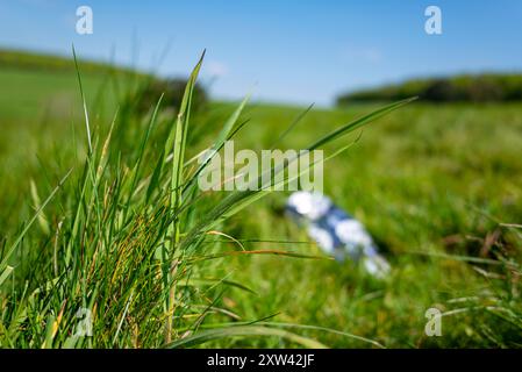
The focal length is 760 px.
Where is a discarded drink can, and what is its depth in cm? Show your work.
Location: (336, 230)
Opposite edges: (291, 195), (387, 272)
Apparent size = √((387 - 291)² + (272 - 195)²) = 123 px
Actual size ≈ 15.5 cm
Distance = focal length · actual size / apparent size = 760 · 15.5 / 123 = 95.8 cm
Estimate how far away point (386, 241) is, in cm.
95.6
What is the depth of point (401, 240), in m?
0.948
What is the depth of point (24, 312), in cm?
53.2
